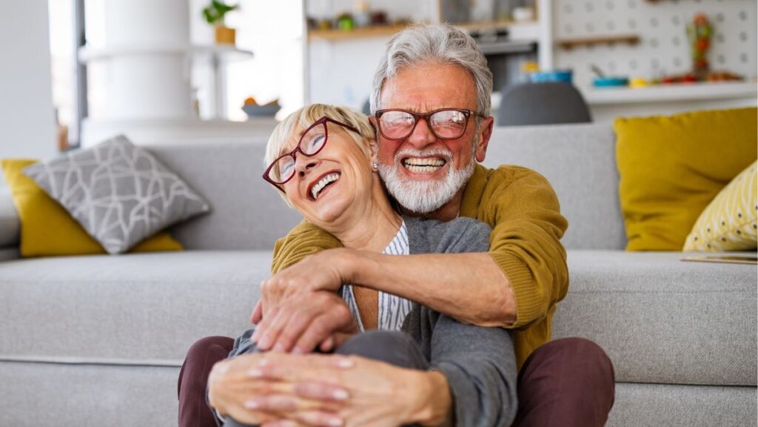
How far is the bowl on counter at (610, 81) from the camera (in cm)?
613.3
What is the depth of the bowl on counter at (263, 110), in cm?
420.3
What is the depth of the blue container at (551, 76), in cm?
524.2
